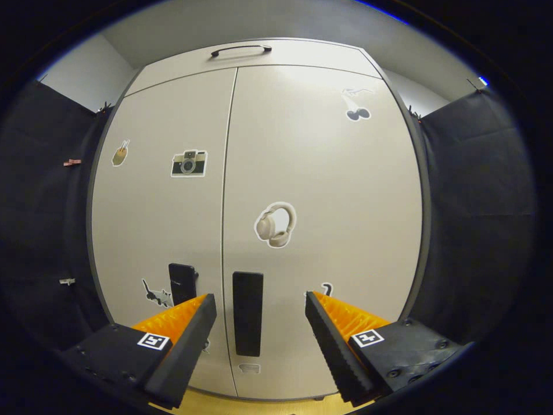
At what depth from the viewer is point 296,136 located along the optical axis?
205mm

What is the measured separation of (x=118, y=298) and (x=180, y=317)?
0.882ft

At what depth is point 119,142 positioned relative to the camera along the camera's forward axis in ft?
0.722

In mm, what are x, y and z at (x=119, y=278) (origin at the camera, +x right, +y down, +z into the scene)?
(-256, 134, 204)

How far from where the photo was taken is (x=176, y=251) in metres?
0.199

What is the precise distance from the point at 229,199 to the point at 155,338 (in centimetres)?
17.0

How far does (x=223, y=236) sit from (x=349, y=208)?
14.5cm

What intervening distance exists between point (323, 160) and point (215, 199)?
0.132 m

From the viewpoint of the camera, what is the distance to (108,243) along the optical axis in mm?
210

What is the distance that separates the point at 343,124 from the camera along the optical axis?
204mm

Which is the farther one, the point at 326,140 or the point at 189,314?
the point at 326,140

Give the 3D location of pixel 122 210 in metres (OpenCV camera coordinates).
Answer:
(-0.230, 0.004, 0.209)

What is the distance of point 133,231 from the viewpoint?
205 millimetres

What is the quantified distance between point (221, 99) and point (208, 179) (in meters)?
0.137

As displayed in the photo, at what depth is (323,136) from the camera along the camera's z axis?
20.4 cm

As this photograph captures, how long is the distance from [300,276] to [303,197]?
9.9cm

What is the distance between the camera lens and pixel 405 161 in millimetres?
198

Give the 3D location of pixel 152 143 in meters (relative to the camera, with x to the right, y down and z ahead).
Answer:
(-0.178, -0.108, 0.213)

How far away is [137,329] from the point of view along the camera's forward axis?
0.202ft

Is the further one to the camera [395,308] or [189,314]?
[395,308]

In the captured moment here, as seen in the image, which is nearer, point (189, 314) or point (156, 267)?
point (189, 314)
